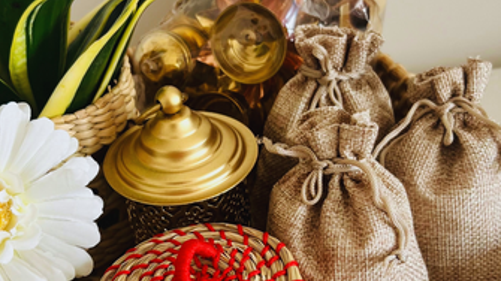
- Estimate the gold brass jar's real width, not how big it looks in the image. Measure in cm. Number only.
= 7.3
